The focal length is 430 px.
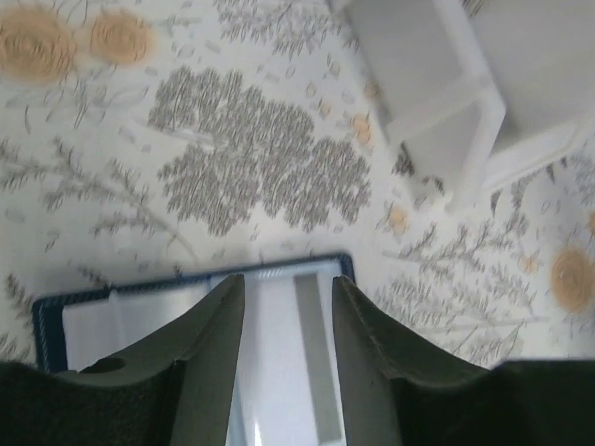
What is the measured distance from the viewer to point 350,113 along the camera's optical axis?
262 mm

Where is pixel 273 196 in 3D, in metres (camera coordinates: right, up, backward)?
(-0.013, 0.014, -0.237)

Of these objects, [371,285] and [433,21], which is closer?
[433,21]

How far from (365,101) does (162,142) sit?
0.126m

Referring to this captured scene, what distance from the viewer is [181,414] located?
0.218ft

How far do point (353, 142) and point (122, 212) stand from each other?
0.137 metres

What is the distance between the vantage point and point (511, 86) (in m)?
0.302

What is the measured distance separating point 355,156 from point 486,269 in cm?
11.6

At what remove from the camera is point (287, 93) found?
9.79 inches

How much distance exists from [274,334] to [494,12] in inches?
10.06

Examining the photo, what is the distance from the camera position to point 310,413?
0.693 ft

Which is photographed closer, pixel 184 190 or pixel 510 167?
pixel 184 190

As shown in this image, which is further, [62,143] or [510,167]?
[510,167]

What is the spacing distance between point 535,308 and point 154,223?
0.255 metres

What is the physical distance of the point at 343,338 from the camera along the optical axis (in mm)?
116

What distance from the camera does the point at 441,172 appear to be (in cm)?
24.5

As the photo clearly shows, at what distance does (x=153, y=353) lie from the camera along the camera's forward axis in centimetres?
8.0

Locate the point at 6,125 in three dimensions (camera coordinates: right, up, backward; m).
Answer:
(-0.133, 0.045, -0.195)

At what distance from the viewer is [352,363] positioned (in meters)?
0.099

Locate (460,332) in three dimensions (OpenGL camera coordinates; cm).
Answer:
(10.2, -6.9, -26.8)

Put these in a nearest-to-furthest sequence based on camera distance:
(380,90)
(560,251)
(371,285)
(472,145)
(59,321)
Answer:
(59,321) < (472,145) < (371,285) < (380,90) < (560,251)

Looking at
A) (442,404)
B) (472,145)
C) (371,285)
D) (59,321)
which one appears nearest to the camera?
(442,404)

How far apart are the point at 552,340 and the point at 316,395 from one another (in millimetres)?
186
